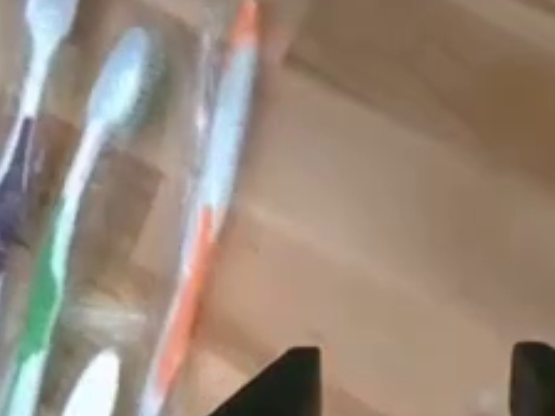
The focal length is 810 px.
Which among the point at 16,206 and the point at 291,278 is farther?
the point at 16,206

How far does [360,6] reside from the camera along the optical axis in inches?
8.95

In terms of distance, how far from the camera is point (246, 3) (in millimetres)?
237

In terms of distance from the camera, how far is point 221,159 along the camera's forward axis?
0.24m

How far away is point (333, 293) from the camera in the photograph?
233 mm

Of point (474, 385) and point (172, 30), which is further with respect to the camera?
point (172, 30)

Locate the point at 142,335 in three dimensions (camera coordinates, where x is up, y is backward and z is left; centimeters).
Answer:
(-4.0, -25.1, 4.1)

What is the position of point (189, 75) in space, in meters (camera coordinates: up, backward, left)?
(0.039, -0.244, 0.025)

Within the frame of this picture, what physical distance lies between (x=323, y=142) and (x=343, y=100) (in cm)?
1.3

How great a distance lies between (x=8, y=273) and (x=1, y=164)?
1.37 inches

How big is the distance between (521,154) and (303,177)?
62 millimetres

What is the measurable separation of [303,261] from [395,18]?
7.4 cm

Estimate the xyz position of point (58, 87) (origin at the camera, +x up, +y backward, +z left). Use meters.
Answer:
(0.037, -0.257, 0.067)

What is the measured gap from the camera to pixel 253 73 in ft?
0.78

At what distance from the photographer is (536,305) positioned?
0.21 metres

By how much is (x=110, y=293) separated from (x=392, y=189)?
9.4 cm

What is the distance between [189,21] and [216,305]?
85mm

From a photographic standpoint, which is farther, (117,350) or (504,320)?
(117,350)

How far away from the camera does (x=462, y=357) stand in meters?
0.22

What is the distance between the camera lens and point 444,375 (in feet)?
0.73

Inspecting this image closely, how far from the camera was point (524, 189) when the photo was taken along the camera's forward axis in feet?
0.70
